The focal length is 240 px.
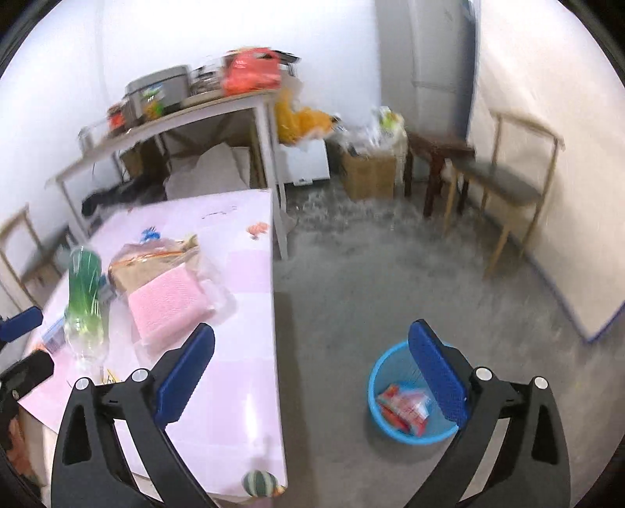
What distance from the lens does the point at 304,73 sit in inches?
60.37

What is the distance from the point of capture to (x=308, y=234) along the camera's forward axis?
4.002ft

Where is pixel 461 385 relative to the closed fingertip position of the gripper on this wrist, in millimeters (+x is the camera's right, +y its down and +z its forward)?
(49, 5, -70)

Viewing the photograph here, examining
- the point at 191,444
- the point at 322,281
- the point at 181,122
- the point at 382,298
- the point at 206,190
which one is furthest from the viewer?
the point at 206,190

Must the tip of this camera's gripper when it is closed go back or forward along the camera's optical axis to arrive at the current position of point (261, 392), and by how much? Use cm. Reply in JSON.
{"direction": "forward", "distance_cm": 7.9}

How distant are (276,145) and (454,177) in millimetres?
939

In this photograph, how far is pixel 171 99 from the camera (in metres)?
0.627

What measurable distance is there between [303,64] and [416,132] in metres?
1.112

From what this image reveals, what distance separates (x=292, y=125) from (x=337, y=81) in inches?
26.53

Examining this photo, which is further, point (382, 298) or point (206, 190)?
point (206, 190)

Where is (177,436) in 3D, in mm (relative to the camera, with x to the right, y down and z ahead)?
(-129, 175, 163)

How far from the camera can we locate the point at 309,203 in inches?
57.83

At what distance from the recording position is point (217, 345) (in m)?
0.251

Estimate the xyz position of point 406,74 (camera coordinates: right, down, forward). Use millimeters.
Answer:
(663, -1255, 1178)

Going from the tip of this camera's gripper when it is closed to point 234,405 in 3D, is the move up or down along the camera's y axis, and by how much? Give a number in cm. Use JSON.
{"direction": "down", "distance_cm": 10.6}

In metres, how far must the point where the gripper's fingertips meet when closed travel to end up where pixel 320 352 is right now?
0.651

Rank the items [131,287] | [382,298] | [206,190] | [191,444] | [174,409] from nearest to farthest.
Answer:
[174,409]
[191,444]
[131,287]
[382,298]
[206,190]

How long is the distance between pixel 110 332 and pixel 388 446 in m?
0.671

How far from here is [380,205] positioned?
1.376 meters

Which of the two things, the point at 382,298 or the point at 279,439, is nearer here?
the point at 279,439

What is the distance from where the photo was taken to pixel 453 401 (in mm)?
60

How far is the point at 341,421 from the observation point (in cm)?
54.5

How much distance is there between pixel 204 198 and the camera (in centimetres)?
57.3

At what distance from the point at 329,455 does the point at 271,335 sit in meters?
0.485

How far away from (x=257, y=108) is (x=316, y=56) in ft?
4.591

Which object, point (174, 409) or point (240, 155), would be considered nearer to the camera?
point (174, 409)

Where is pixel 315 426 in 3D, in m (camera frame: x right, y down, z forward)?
(0.016, 0.456, 0.543)
